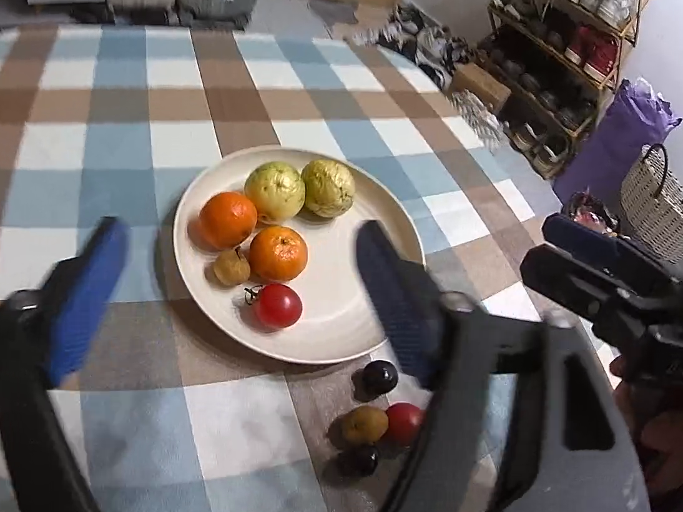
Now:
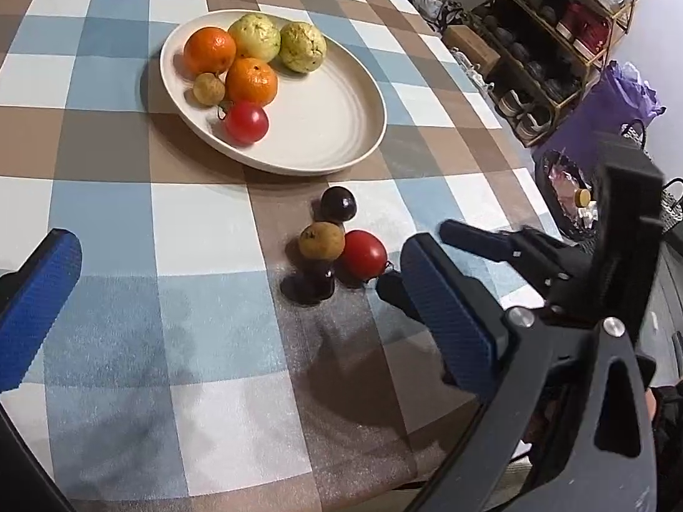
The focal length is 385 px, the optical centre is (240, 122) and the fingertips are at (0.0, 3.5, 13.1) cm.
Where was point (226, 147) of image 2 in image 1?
[258, 343]
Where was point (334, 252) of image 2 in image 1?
[377, 435]
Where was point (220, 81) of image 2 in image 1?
[243, 261]
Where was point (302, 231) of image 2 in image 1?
[345, 416]
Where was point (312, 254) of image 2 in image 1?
[355, 441]
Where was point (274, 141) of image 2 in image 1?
[307, 318]
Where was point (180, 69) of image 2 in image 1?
[196, 242]
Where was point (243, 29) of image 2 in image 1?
[263, 189]
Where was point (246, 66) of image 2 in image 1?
[271, 240]
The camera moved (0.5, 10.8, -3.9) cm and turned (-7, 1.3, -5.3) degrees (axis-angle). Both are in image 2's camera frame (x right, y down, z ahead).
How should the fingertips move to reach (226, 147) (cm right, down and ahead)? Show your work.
Same point in image 1: (258, 343)
Lens distortion: too large to triangulate
Estimated depth ≈ 28.5 cm
Right of the camera = (x - centre x) * depth / focal length = (226 - 240) * 28.5 / 385 = -1.0 cm
Down from the camera = (y - centre y) * depth / focal length = (147 - 122) * 28.5 / 385 = 1.9 cm
Offset = (right, down, depth) - fingertips = (-1.0, 1.9, 28.5) - (0.0, 3.5, 13.1) = (-1.0, -1.6, 15.4) cm
Between the fingers? no
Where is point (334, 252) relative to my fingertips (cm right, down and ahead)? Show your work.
Same point in image 1: (377, 435)
Lens distortion: too large to triangulate
Estimated depth ≈ 24.6 cm
Right of the camera ≈ 6.4 cm
Down from the camera ≈ 8.8 cm
Offset = (right, down, depth) - fingertips = (6.4, 8.8, 24.6) - (0.0, 3.5, 13.1) = (6.4, 5.3, 11.5) cm
Between the fingers? no
